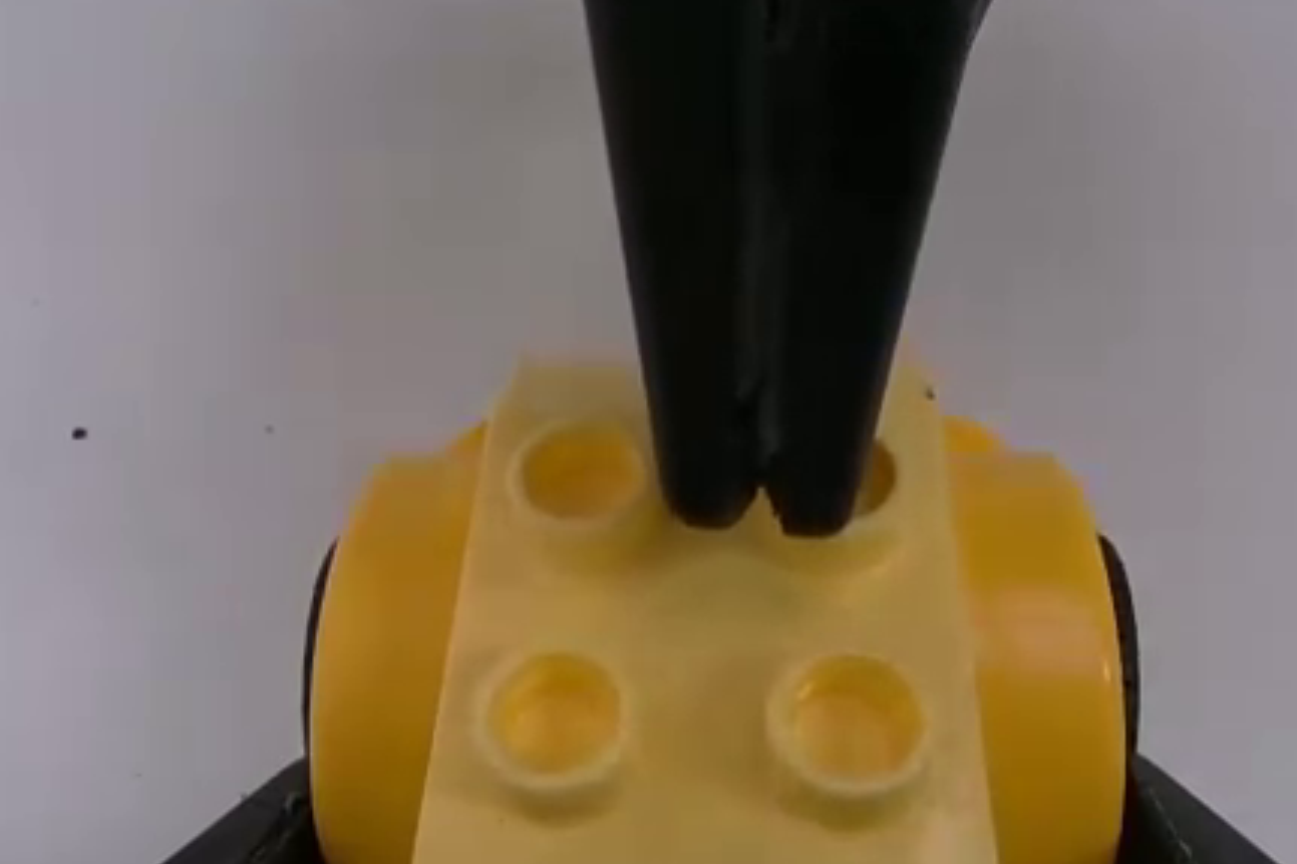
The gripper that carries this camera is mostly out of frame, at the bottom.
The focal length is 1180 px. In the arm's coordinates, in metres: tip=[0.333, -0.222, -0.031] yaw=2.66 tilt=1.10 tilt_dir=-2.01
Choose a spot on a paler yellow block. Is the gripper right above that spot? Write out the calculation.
Paler yellow block: pixel (705, 724)
Spot straight below the gripper: (705, 829)
Gap right in the picture ≈ 0.004 m
Gap up in the picture ≈ -0.005 m (as if seen from straight overhead; perspective puts the point's pixel above the landing spot)
Picture right, in the arm's axes = (cos(yaw), sin(yaw)) = (cos(2.66), sin(2.66)) = (-0.886, 0.463)
Picture up, in the arm's axes = (-sin(yaw), cos(yaw)) = (-0.463, -0.886)
Move = gap right × picture right + gap up × picture up = 0.004 × (-0.886, 0.463) + (-0.005) × (-0.463, -0.886) = (-0.001, 0.006) m
Goal = tip + move = (0.333, -0.222) + (-0.001, 0.006) = (0.332, -0.216) m
Distance to move = √((-0.001)² + 0.006²) = 0.006 m
Lined up (within 0.02 m)? 0.006 < 0.02, so yes
